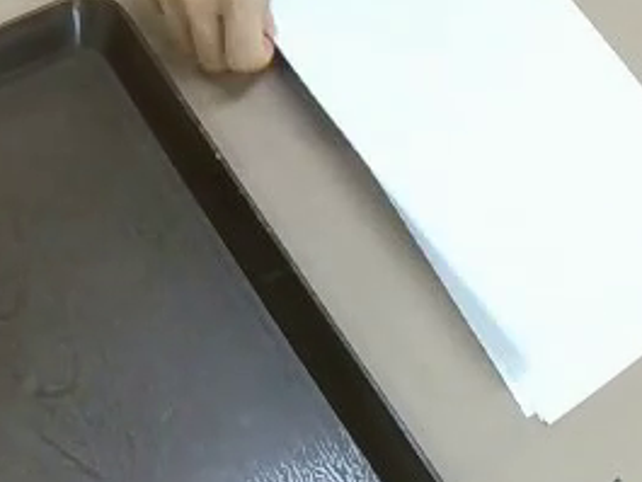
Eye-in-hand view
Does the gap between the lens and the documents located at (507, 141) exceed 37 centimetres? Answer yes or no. yes
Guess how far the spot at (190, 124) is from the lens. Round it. 47 centimetres
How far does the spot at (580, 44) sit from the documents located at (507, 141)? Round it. 11 centimetres
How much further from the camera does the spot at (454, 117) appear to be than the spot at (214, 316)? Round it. 8 centimetres
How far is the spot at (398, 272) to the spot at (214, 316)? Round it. 11 centimetres
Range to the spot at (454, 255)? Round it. 50 centimetres
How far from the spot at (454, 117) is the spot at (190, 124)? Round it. 17 centimetres
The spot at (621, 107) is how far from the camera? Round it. 56 centimetres
